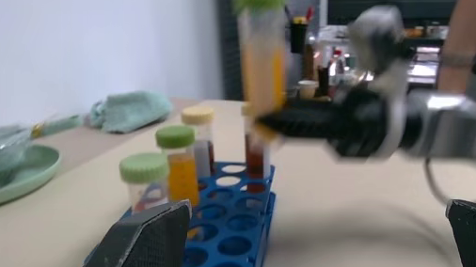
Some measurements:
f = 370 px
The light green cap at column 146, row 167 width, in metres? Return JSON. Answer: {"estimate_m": 0.033}
